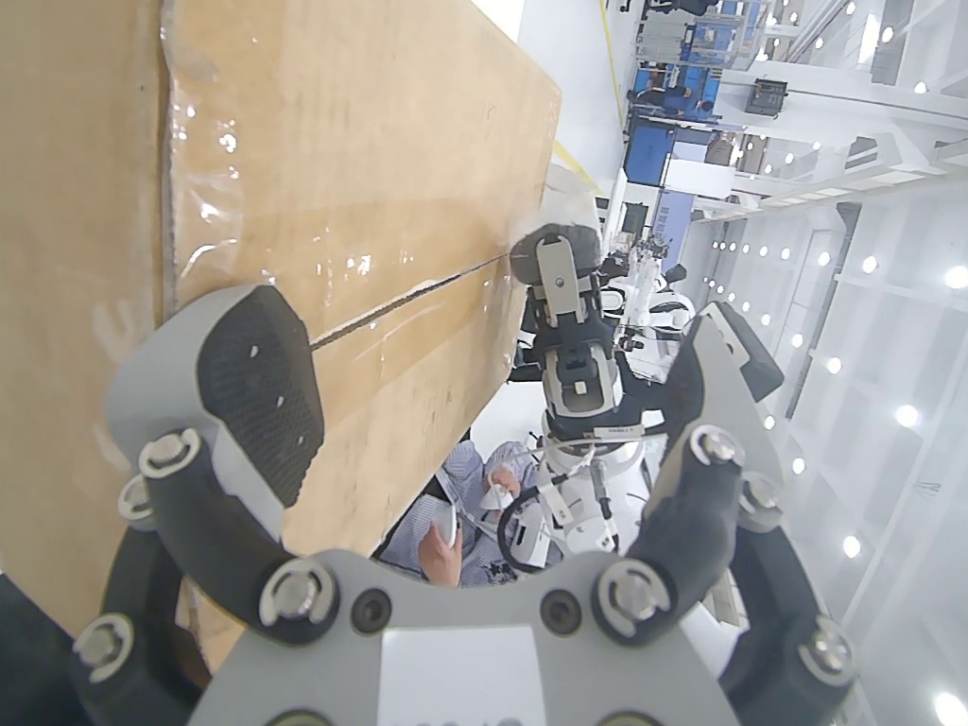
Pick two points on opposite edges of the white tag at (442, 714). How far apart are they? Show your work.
Physical size ≈ 1.9 cm
Endpoints: (378, 714), (544, 714)
Size in pixels = 544 - 378 = 166 px
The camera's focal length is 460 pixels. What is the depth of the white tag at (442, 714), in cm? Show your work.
Distance = focal length · physical size / size in pixels = 460 · 1.9 / 166 = 5.3 cm
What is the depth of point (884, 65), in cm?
557.8
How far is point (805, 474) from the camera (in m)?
6.309
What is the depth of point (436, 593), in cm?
6.1
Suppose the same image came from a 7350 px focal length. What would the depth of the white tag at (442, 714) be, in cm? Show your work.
Distance = focal length · physical size / size in pixels = 7350 · 1.9 / 166 = 84.1 cm
